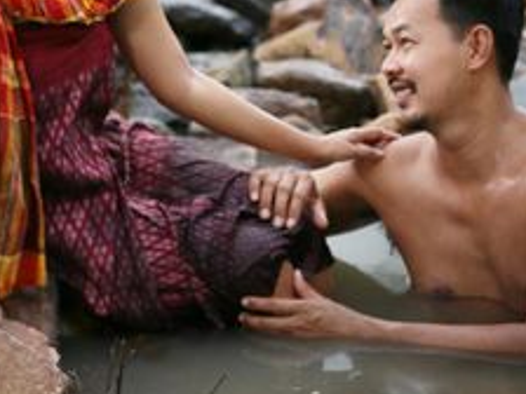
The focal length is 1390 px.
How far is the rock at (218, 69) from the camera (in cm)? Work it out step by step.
Edges: (194, 66), (254, 62)
Physical size ≈ 24.3 cm
Size in the image = √((254 - 194)² + (66 - 62)²) = 60 px
Depth = focal length × physical size / size in the image = 1390 × 24.3 / 60 = 563.0 cm
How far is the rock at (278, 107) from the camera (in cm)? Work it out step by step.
Edges: (234, 90), (321, 112)
Physical size ≈ 33.9 cm
Size in the image = √((321 - 234)² + (112 - 90)²) = 90 px
Depth = focal length × physical size / size in the image = 1390 × 33.9 / 90 = 523.6 cm
